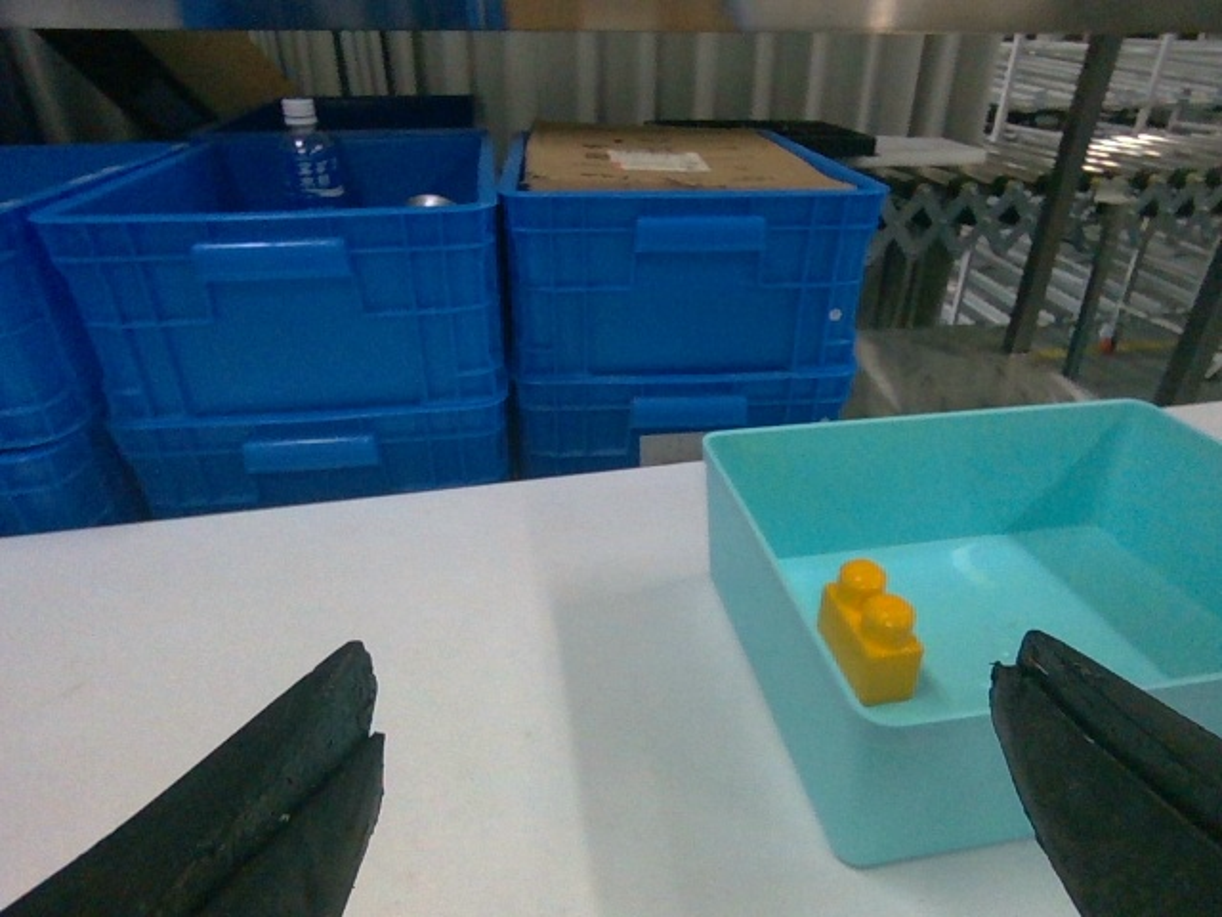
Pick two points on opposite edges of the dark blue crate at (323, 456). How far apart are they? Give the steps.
Physical span: about 30.6 cm
Edges: (135, 470), (507, 444)
Apparent span = sqrt((507 - 135)^2 + (470 - 444)^2) = 373 px
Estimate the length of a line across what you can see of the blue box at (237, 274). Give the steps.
Physical span: about 30.5 cm
Edges: (69, 284), (494, 260)
Apparent span = sqrt((494 - 69)^2 + (284 - 260)^2) = 426 px
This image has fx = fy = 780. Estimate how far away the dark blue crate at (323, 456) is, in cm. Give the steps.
Depth = focal length * physical span / apparent span = 780 * 30.6 / 373 = 64.0 cm
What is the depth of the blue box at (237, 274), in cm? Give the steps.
Depth = focal length * physical span / apparent span = 780 * 30.5 / 426 = 55.8 cm
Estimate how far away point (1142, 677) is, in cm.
44.6
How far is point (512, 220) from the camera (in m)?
0.618
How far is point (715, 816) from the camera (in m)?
0.367
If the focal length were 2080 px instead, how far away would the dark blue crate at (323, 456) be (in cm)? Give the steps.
Depth = focal length * physical span / apparent span = 2080 * 30.6 / 373 = 170.6 cm
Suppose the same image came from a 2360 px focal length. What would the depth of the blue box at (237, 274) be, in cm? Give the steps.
Depth = focal length * physical span / apparent span = 2360 * 30.5 / 426 = 169.0 cm
